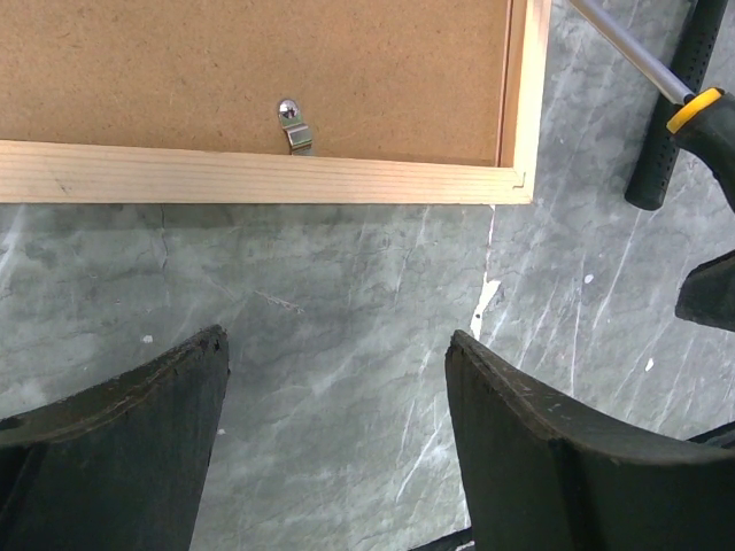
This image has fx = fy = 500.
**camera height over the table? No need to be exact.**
16 centimetres.

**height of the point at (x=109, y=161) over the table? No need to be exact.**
2 centimetres.

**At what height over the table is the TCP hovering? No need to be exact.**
4 centimetres.

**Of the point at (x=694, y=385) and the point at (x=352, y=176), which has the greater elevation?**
The point at (x=352, y=176).

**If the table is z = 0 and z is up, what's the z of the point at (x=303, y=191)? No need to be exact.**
2 centimetres.

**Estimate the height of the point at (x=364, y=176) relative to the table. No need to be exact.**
2 centimetres.

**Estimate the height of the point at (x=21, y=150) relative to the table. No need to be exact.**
2 centimetres.

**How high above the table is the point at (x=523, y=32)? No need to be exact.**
2 centimetres.

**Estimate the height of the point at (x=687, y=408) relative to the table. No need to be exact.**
0 centimetres.

